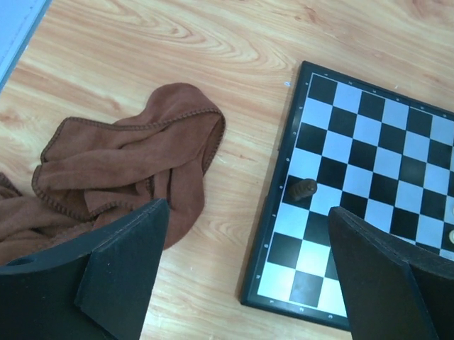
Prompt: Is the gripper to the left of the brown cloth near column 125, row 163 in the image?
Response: No

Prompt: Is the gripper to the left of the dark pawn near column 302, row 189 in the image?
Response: Yes

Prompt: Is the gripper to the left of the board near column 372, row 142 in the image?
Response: Yes

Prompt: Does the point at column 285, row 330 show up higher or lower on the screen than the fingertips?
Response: Lower

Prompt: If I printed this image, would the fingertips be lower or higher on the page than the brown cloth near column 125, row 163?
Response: Lower

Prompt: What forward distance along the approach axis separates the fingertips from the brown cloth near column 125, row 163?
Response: 4.2 in

